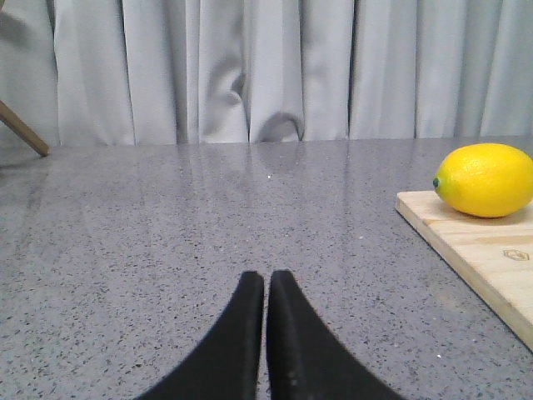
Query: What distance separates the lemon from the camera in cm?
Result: 33.2 cm.
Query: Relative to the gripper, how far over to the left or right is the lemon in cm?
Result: Right 17.8 cm.
